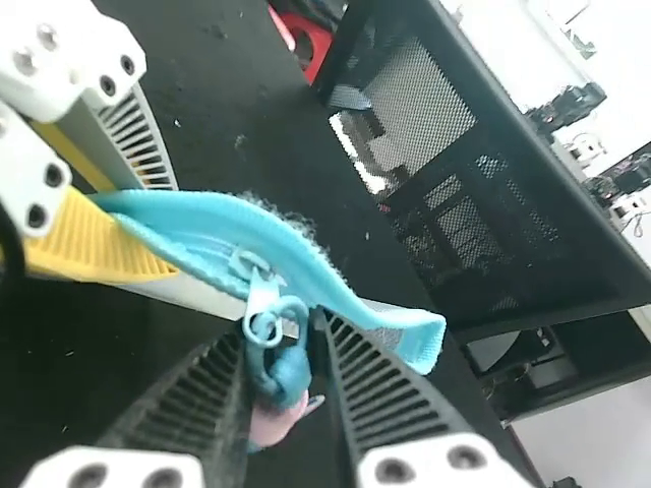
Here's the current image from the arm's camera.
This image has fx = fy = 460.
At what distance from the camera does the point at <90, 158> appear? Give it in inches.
6.3
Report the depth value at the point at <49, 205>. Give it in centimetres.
12.1
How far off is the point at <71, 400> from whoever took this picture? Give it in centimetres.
24.6
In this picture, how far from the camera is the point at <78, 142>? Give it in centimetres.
15.3
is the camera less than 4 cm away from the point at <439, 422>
No
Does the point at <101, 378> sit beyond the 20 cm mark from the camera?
Yes
